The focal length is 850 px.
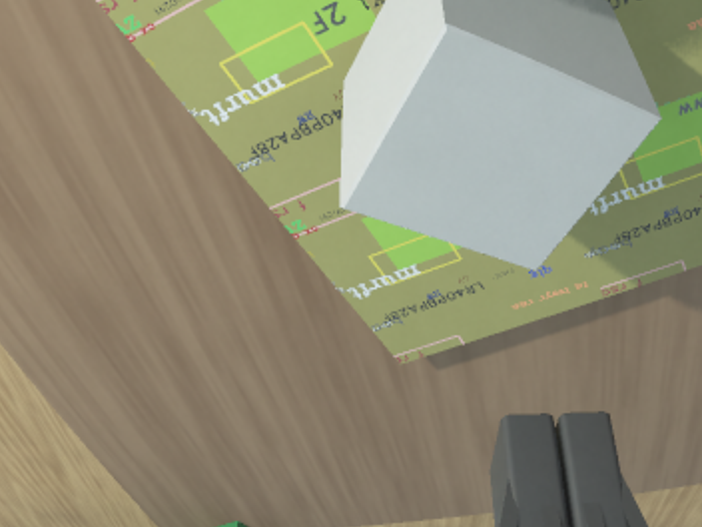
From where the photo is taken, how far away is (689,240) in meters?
0.274

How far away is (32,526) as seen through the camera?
1.525ft

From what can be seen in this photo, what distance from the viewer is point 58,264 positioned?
0.985ft

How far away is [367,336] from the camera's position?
328mm

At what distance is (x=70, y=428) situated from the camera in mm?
381

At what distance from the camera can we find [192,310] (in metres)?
0.318

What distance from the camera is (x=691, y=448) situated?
0.391m

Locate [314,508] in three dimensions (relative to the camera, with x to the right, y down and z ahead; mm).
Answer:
(-20, 129, 434)

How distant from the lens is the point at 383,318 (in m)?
0.306

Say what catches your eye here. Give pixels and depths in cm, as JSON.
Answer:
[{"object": "block", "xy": [489, 102], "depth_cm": 17.2}]

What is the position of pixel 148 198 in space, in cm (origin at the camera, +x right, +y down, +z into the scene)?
(-6.8, -2.2, 27.7)
